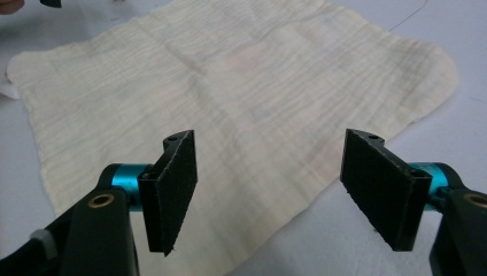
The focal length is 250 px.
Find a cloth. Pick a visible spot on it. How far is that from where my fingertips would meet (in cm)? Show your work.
Where the fingertips would meet: at (262, 152), depth ≈ 11.2 cm
Cloth: at (230, 86), depth ≈ 20.7 cm
Ahead = object depth − fingertip depth = 20.7 − 11.2 = 9.5 cm
Right of the fingertips ≈ -2.0 cm
Down from the fingertips ≈ -4.9 cm
Straight-line distance = √(ahead² + right² + down²) = √(9.5² + (-2.0)² + (-4.9)²) = 10.9 cm
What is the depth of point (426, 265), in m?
0.117
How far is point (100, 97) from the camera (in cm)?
22.3
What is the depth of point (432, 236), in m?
0.124
